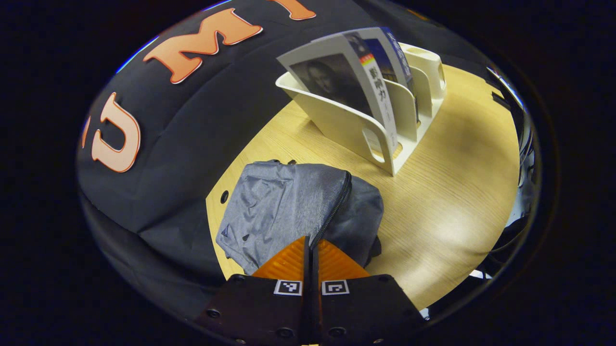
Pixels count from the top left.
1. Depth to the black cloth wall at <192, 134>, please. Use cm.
It's about 41.3 cm away.
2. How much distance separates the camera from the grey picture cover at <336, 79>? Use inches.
Roughly 6.4 in from the viewpoint.
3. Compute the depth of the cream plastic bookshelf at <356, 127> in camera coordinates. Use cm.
Somewhere near 18.2 cm.
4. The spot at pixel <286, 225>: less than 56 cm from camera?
Yes
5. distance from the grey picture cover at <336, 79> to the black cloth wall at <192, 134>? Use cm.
Straight line: 50.6 cm.
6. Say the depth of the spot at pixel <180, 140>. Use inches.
About 15.3 in.
